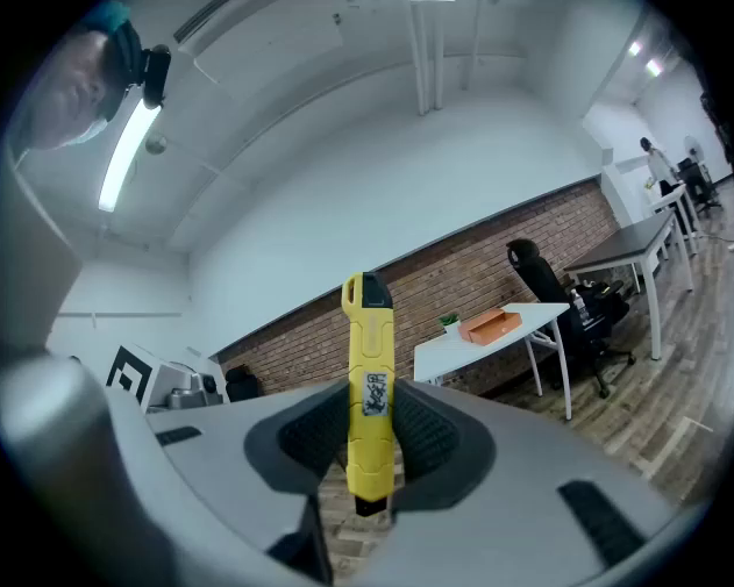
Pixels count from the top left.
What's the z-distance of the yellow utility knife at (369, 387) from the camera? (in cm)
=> 10.2 cm
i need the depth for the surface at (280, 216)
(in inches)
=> 66.2 in
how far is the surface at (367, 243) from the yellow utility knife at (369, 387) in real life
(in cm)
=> 141.6 cm
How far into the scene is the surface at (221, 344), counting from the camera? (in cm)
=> 185.7 cm
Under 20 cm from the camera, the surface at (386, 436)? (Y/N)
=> Y
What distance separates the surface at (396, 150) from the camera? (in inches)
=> 55.7 in
